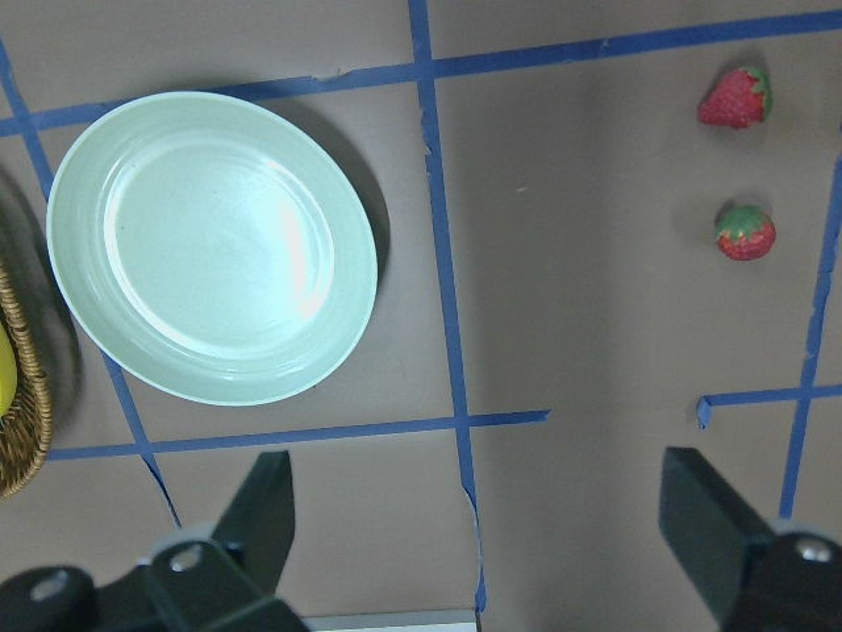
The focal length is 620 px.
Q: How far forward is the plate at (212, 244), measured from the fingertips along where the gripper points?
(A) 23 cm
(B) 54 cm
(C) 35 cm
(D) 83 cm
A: (A) 23 cm
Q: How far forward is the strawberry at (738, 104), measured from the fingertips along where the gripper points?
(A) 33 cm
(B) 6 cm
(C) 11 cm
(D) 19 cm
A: (D) 19 cm
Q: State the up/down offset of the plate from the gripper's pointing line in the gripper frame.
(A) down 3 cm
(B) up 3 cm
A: (B) up 3 cm
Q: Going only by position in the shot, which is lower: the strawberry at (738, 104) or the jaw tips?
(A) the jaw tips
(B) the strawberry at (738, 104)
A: (A) the jaw tips
